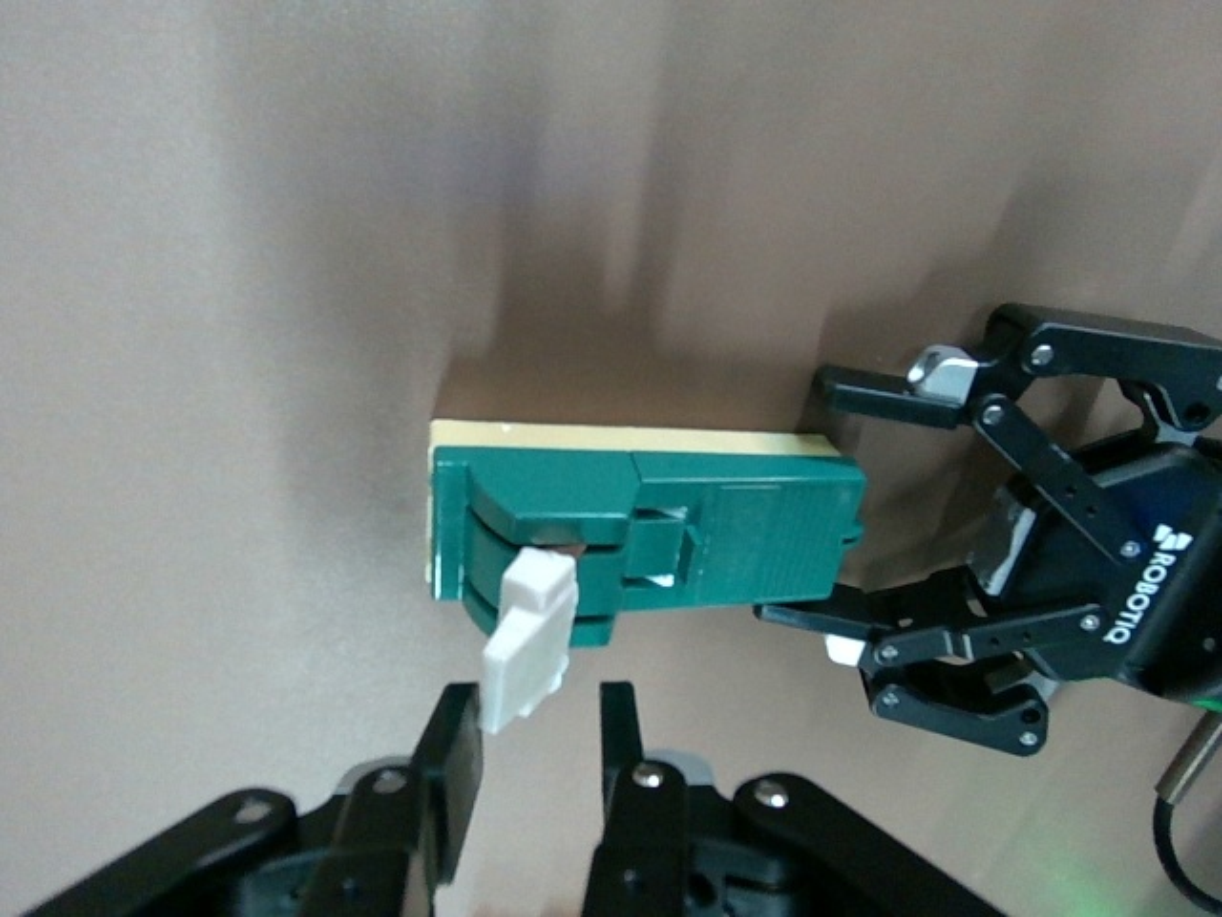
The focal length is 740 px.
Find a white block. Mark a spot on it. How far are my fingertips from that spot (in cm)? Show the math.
Where the fingertips would meet: pixel (567, 731), depth ~ 16.4 cm
White block: pixel (524, 642), depth ~ 14.8 cm
Forward = object depth - fingertip depth = 14.8 - 16.4 = -1.6 cm
Right of the fingertips ~ -0.8 cm
Down from the fingertips ~ -2.4 cm
Total distance = sqrt(forward**2 + right**2 + down**2) = sqrt((-1.6)**2 + (-0.8)**2 + (-2.4)**2) = 3.0 cm
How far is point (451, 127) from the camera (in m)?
0.168
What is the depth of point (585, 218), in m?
0.184
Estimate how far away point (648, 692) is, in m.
0.270
